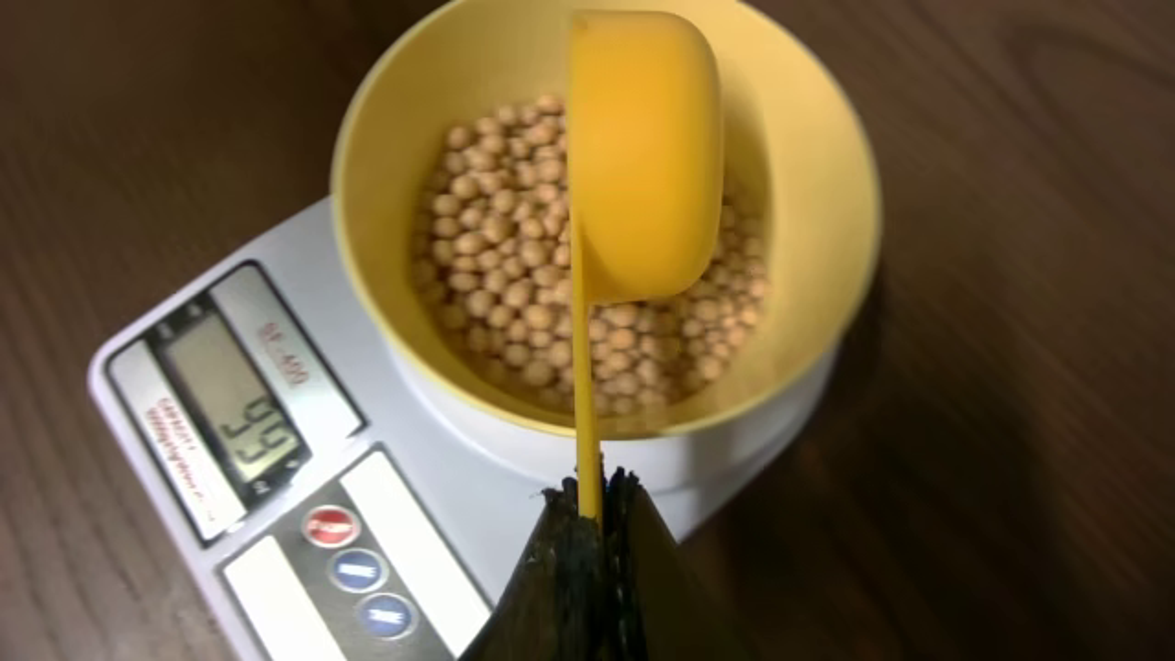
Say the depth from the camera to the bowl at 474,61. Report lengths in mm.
154
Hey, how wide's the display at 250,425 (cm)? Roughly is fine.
2
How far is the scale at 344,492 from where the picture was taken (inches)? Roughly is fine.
6
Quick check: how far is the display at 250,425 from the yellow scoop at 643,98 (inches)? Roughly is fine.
6
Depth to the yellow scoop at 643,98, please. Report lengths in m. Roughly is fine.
0.11
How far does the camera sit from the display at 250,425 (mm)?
171
